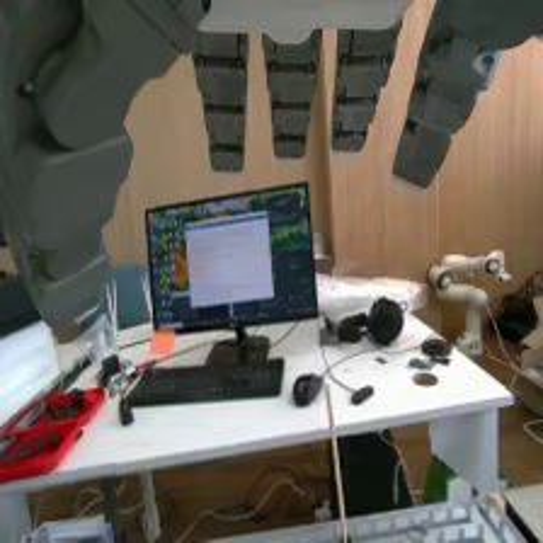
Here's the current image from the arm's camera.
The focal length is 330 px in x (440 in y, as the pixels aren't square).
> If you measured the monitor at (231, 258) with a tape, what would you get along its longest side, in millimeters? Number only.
535
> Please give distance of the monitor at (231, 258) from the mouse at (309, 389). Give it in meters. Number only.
0.426
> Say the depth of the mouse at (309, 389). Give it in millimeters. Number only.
819
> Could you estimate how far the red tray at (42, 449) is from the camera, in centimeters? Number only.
76.9
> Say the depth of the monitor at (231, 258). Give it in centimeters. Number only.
108.1
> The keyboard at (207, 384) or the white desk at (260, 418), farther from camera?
keyboard
